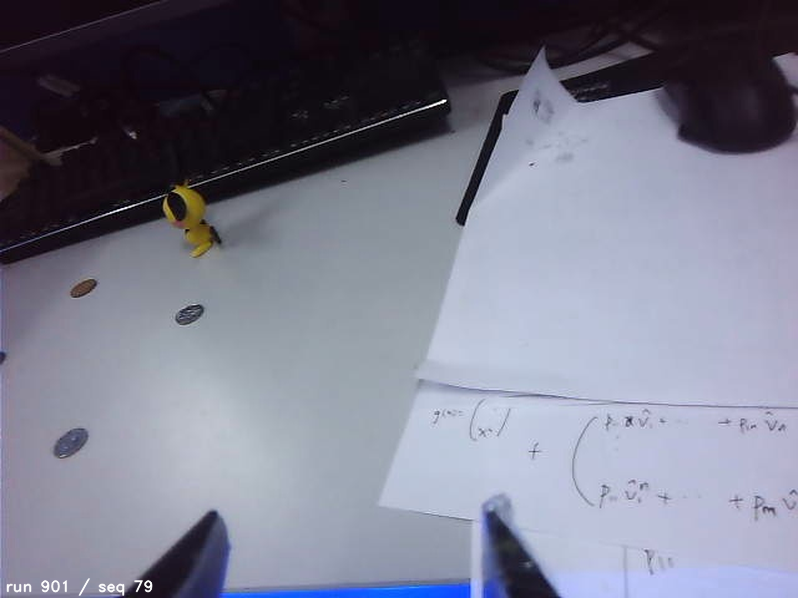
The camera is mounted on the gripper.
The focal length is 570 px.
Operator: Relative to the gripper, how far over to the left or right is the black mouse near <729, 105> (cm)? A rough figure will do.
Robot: right: 20 cm
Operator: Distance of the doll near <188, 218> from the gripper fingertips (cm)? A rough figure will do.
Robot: about 36 cm
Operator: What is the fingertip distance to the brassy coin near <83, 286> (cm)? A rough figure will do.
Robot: about 43 cm
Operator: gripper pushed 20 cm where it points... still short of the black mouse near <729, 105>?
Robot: yes
